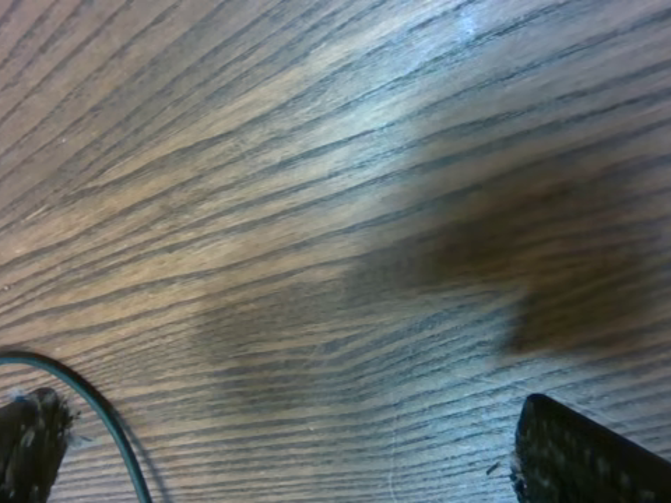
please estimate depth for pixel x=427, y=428 Approximately 13 centimetres.
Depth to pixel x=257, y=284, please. Approximately 13 centimetres.
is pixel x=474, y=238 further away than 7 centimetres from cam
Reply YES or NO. YES.
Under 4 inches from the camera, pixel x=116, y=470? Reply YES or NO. NO.
